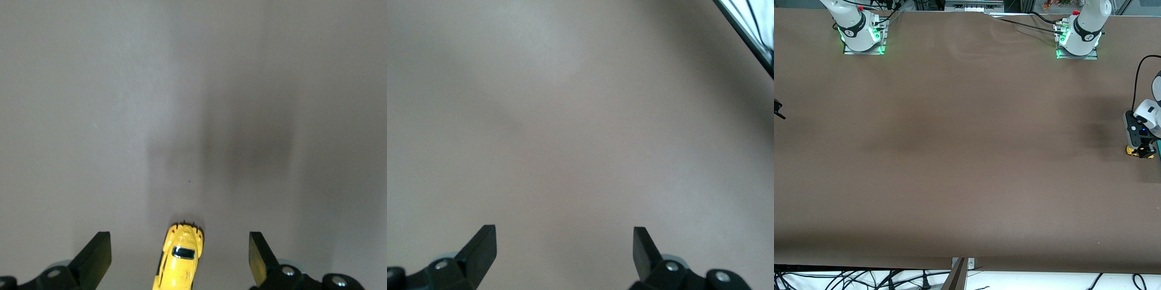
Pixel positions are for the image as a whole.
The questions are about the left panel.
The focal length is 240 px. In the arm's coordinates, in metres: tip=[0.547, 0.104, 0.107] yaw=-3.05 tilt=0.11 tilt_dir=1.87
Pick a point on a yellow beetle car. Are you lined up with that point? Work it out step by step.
Yellow beetle car: at (179, 266)
Where the gripper would land: (184, 180)
Gap right in the picture ≈ -0.007 m
Gap up in the picture ≈ -0.086 m
Picture right, in the arm's axes = (cos(yaw), sin(yaw)) = (cos(-3.05), sin(-3.05)) = (-0.996, -0.091)
Picture up, in the arm's axes = (-sin(yaw), cos(yaw)) = (0.091, -0.996)
Move = gap right · picture right + gap up · picture up = -0.007 · (-0.996, -0.091) + (-0.086) · (0.091, -0.996) = (-0.001, 0.086) m
New position = tip + move = (0.547, 0.104) + (-0.001, 0.086) = (0.546, 0.190) m
Distance to move = √((-0.001)² + 0.086²) = 0.086 m
Lined up (within 0.02 m)? 0.086 ≥ 0.02, so no
